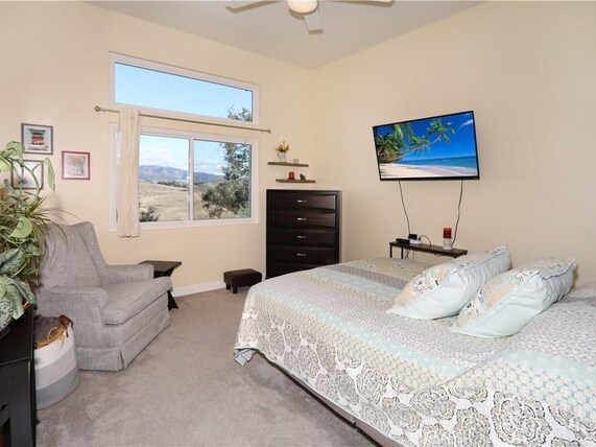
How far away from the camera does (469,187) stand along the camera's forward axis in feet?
11.3

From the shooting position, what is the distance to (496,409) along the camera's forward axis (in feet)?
3.60

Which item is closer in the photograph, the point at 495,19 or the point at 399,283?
the point at 399,283

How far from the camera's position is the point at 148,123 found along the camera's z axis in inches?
155

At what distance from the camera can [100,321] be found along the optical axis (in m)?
2.44

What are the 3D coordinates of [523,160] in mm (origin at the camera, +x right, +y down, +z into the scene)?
(2025, -566, 3061)

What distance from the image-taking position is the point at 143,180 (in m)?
4.03

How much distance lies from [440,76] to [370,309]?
293 cm

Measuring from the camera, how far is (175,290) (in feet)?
13.8

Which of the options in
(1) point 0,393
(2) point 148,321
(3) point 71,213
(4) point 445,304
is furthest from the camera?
(3) point 71,213

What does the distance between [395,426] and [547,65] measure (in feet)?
10.3

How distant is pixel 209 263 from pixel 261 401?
2598mm

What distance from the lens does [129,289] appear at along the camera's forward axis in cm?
282

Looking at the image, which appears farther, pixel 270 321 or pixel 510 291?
pixel 270 321

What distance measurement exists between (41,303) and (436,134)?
3592mm

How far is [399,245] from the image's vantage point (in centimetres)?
373

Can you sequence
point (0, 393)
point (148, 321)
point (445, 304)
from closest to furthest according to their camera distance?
point (0, 393) < point (445, 304) < point (148, 321)

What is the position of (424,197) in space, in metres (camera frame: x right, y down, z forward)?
(1.41, -0.29, 3.84)

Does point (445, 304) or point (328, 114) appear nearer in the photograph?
point (445, 304)

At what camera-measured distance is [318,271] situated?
2623 millimetres

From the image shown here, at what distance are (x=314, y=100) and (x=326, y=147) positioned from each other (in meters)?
0.78

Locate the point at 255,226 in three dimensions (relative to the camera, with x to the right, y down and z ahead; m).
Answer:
(-0.59, 0.04, 4.83)

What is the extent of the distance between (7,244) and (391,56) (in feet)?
13.4
